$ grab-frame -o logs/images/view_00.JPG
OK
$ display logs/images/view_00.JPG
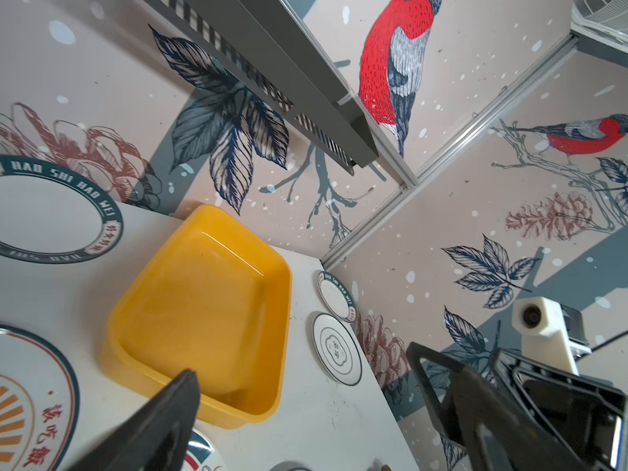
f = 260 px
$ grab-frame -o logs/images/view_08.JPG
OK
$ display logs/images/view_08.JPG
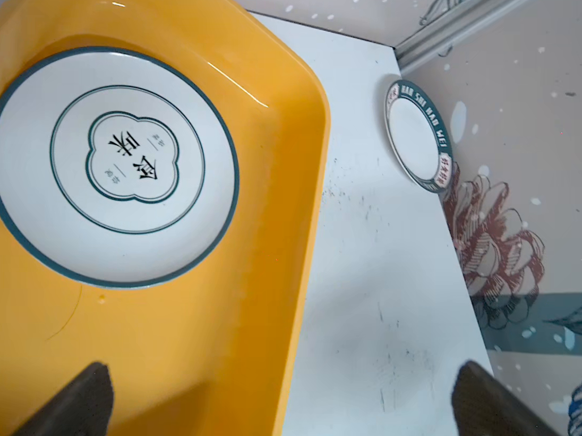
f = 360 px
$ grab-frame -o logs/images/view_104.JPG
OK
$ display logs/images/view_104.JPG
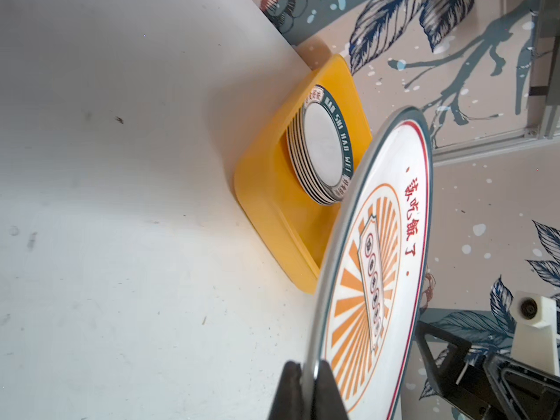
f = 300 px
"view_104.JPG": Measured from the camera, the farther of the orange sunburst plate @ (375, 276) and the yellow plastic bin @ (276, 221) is the yellow plastic bin.
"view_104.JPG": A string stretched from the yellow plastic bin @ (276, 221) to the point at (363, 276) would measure 7.4 in.
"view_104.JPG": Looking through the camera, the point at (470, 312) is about 29.7 in away.
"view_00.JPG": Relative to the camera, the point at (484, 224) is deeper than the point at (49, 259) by 13.7 in.
